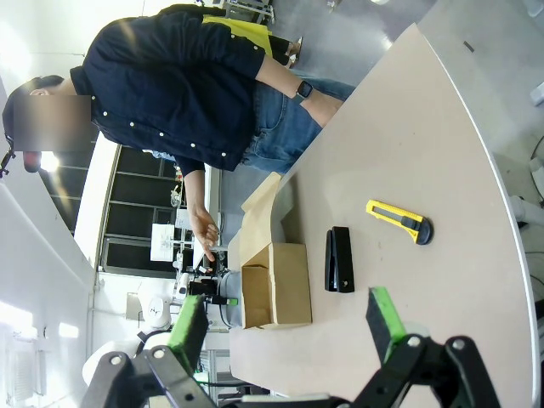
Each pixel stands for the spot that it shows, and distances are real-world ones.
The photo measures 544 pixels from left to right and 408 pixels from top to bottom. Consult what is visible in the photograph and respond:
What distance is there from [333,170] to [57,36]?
482.8 cm

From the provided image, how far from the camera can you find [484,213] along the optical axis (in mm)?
297

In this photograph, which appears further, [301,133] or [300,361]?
[301,133]

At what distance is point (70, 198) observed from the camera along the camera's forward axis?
5.376 m

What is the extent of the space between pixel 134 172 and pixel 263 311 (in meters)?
6.605

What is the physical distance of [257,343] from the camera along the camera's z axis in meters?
0.931

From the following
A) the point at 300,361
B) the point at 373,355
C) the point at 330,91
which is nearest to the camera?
the point at 373,355

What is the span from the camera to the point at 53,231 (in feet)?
10.358

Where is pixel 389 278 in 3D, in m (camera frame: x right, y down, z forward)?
(0.181, 0.104, 0.441)

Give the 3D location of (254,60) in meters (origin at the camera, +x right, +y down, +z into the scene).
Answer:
(-0.041, -0.363, 0.683)

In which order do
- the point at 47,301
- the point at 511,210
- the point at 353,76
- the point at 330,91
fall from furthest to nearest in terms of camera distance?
the point at 47,301, the point at 353,76, the point at 330,91, the point at 511,210

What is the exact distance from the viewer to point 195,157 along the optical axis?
34.94 inches

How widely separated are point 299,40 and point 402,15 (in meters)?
1.700

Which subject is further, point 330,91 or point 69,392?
point 69,392

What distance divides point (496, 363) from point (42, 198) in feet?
12.340

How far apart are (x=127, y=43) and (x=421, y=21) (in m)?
1.584

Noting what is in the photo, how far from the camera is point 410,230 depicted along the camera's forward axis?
403 millimetres

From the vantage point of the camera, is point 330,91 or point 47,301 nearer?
point 330,91

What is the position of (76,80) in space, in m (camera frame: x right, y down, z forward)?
(-0.530, -0.354, 0.660)

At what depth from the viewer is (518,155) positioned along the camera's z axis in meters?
0.895

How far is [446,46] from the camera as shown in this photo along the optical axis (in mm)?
1222

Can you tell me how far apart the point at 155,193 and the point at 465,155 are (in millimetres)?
6877

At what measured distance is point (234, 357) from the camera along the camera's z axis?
3.801ft
